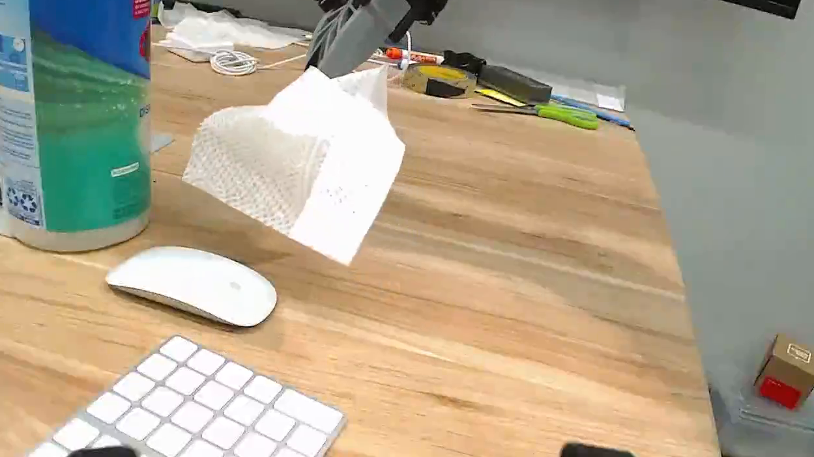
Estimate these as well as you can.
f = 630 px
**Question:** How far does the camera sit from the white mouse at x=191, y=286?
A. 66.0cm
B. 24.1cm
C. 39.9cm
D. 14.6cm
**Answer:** C

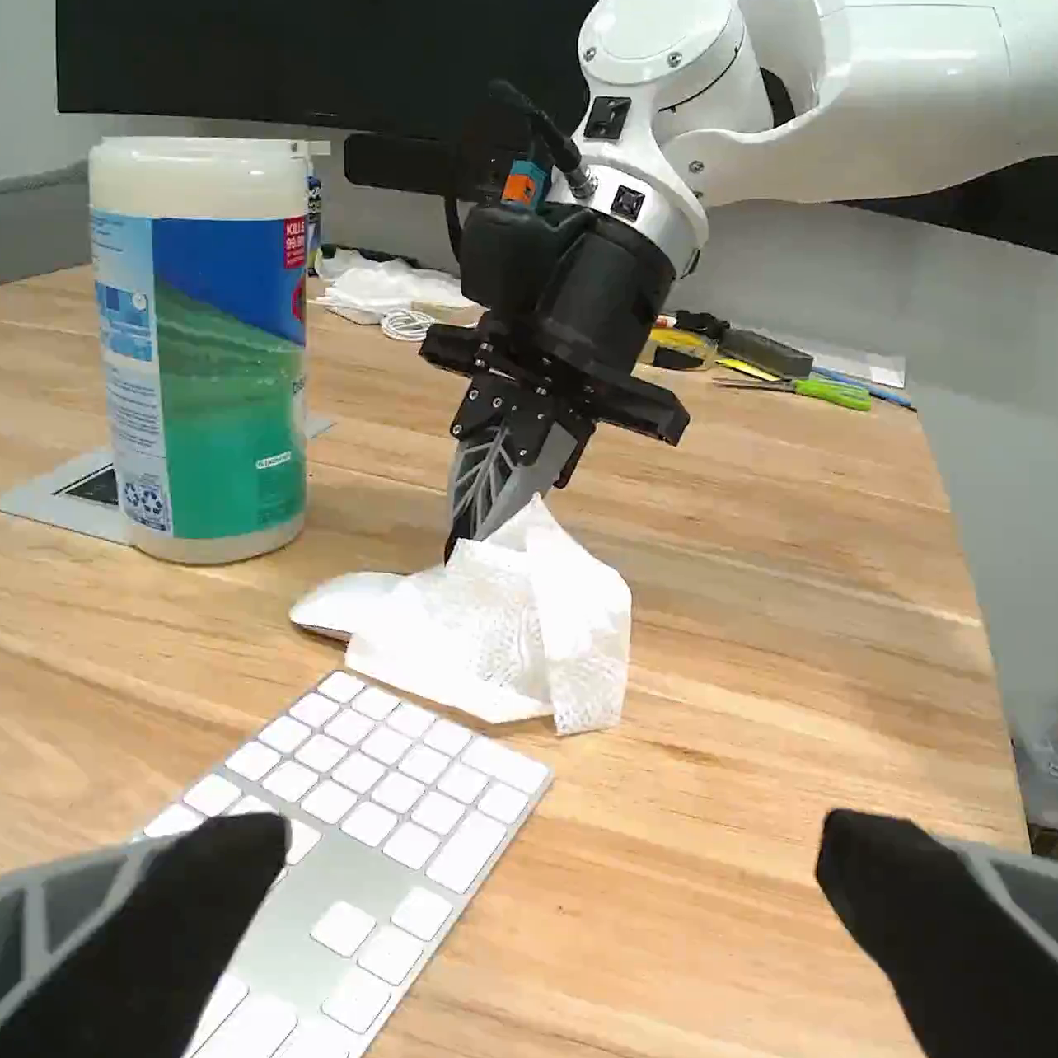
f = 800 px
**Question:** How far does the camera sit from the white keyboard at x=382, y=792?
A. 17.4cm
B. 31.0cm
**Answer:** B

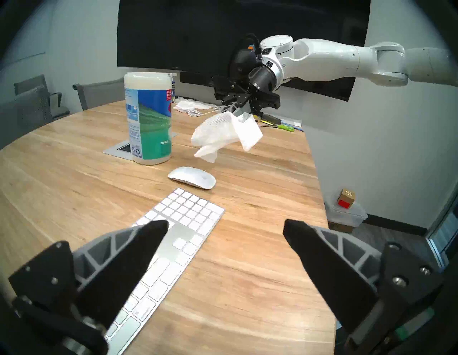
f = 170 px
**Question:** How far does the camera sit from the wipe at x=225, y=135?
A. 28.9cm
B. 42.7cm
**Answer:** A

